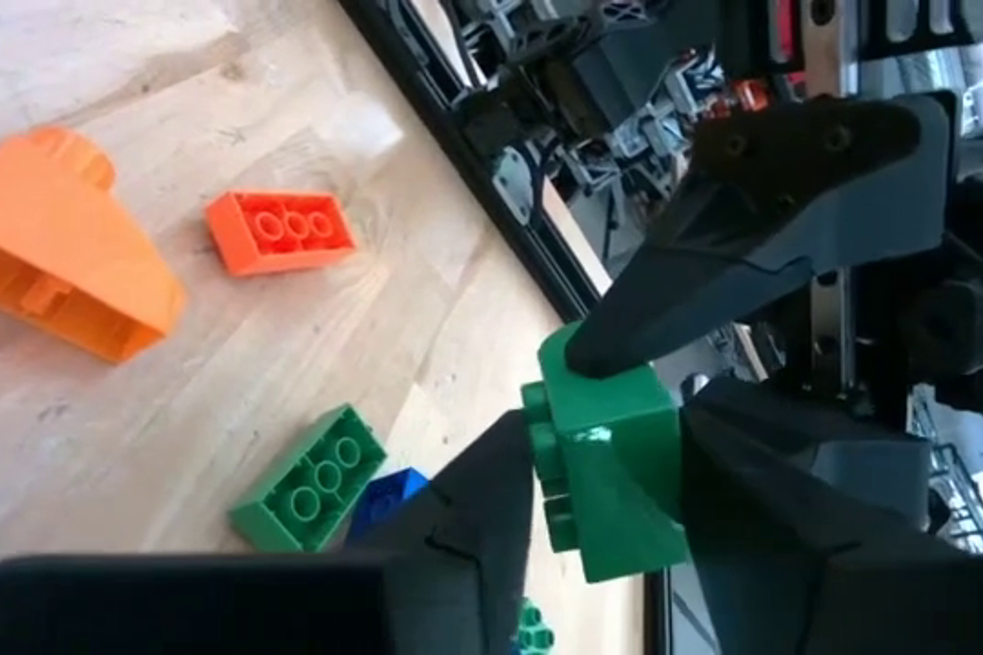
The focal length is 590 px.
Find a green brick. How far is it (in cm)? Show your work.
Location: (288, 515)
Opposite edges: (280, 455), (345, 517)
Span in pixels = √((345 - 280)² + (517 - 455)²) = 90 px
True span ≈ 3.6 cm
Depth = focal length × true span / span in pixels = 590 × 3.6 / 90 = 23.6 cm
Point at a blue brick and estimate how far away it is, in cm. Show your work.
Location: (388, 490)
Opposite edges: (350, 524), (413, 470)
Span in pixels = √((413 - 350)² + (524 - 470)²) = 83 px
True span ≈ 3.7 cm
Depth = focal length × true span / span in pixels = 590 × 3.7 / 83 = 26.3 cm
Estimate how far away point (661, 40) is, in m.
0.410
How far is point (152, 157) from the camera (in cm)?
24.6
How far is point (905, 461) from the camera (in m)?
0.135
